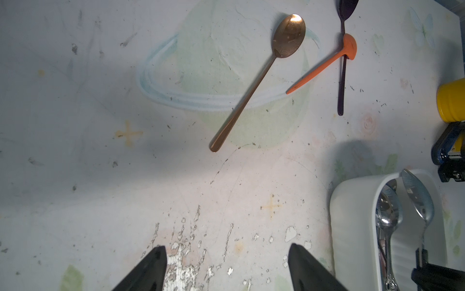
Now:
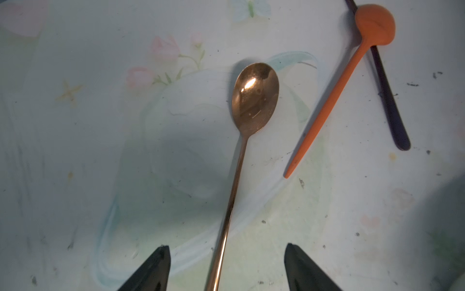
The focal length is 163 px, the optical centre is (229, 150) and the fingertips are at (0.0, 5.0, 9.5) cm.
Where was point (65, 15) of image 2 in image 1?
out of view
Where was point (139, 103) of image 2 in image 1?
out of view
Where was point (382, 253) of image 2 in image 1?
[316, 159]
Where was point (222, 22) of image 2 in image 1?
out of view
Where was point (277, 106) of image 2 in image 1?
[298, 49]
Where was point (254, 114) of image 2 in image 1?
[290, 39]
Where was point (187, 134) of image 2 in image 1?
[242, 30]
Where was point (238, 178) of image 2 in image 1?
[263, 77]
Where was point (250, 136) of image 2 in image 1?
[277, 58]
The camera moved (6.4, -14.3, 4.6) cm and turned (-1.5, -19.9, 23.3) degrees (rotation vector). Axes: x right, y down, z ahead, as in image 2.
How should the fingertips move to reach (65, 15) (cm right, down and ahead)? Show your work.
In image 1: out of view, so can't triangulate
Depth by eye ≈ 16.3 cm
Right of the camera ≈ -16.4 cm
Down from the camera ≈ -12.8 cm
Offset = (right, down, depth) - fingertips = (-16.4, -12.8, 16.3) - (0.0, 5.0, 9.5) = (-16.4, -17.8, 6.8) cm
Between the fingers? no
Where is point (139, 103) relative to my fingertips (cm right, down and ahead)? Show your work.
In image 1: out of view, so can't triangulate
Depth by eye ≈ 15.3 cm
Right of the camera ≈ -8.4 cm
Down from the camera ≈ -4.2 cm
Offset = (right, down, depth) - fingertips = (-8.4, -4.2, 15.3) - (0.0, 5.0, 9.5) = (-8.4, -9.2, 5.8) cm
Between the fingers? no
